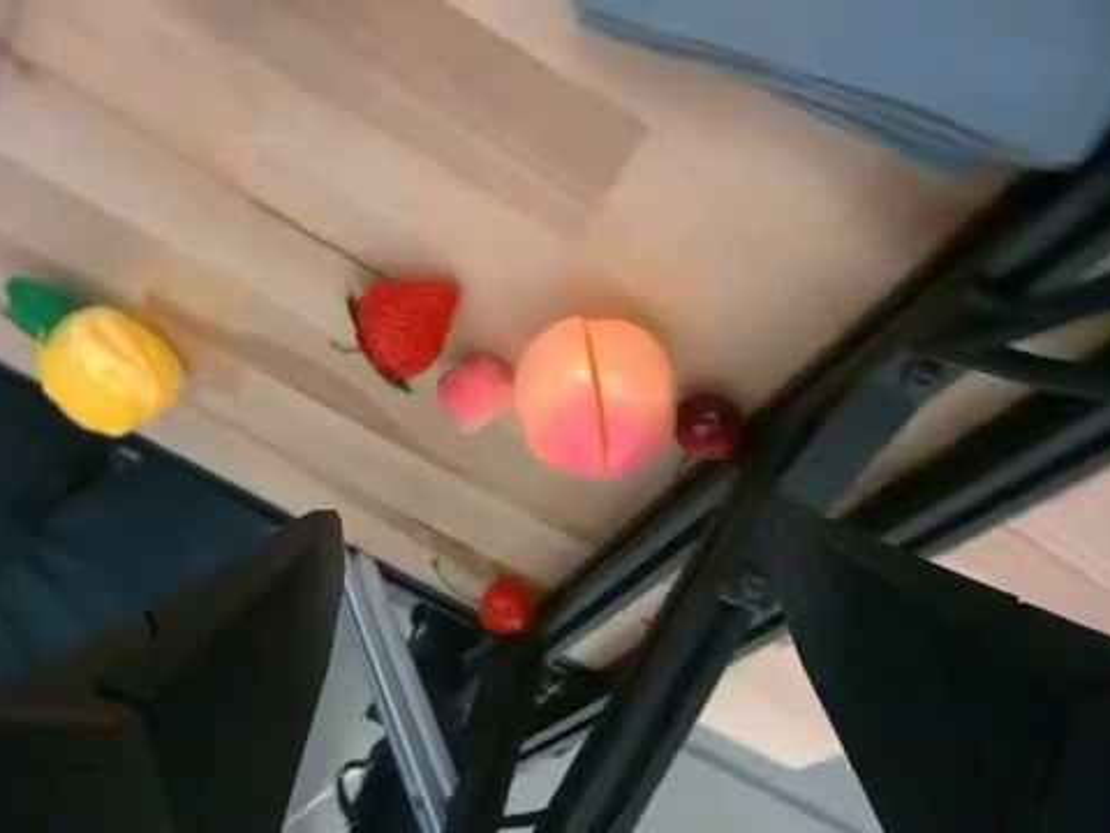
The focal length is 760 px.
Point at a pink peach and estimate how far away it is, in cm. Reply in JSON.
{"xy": [595, 378], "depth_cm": 23.6}
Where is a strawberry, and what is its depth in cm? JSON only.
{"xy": [405, 308], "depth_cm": 24.7}
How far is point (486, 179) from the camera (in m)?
0.226
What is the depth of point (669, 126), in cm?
19.9
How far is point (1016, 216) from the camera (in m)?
0.177
